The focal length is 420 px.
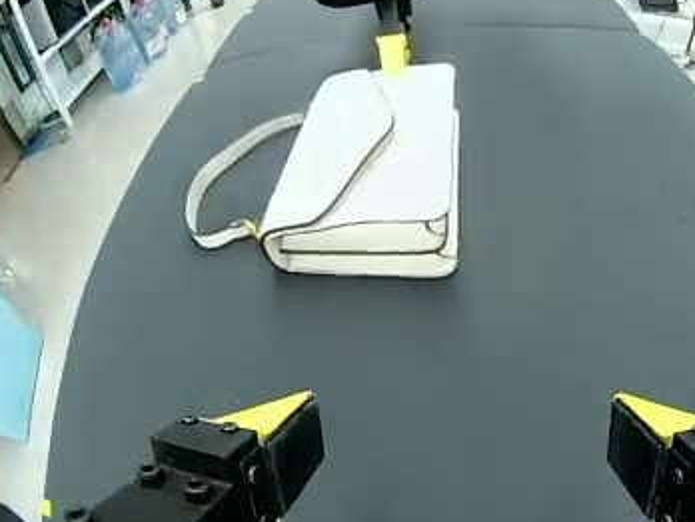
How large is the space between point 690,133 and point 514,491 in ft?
1.299

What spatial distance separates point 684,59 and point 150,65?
12.213 feet

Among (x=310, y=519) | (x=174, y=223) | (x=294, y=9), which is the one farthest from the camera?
(x=294, y=9)

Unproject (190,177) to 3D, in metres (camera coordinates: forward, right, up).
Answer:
(0.437, -0.176, 0.088)

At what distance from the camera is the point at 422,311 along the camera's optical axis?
0.931ft

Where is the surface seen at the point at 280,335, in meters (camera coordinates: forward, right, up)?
(0.300, -0.049, -0.052)

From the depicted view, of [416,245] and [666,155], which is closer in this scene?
[416,245]

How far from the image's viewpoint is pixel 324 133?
1.089 ft

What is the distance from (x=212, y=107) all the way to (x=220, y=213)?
21.3 cm

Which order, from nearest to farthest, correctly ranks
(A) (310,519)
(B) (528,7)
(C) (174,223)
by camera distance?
(A) (310,519)
(C) (174,223)
(B) (528,7)

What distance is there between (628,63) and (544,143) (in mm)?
231

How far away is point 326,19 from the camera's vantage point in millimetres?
627

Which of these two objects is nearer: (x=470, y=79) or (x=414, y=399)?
(x=414, y=399)

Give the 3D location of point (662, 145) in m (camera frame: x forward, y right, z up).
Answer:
(0.319, 0.301, 0.118)

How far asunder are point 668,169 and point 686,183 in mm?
23

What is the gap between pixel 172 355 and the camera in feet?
1.023

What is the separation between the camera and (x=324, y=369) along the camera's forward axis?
0.276 meters

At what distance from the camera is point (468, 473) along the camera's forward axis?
0.216 meters

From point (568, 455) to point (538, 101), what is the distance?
1.145 feet

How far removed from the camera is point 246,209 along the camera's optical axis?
384 mm

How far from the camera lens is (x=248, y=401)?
0.905 feet

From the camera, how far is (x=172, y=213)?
0.410 m

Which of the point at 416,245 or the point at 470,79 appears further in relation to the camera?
the point at 470,79
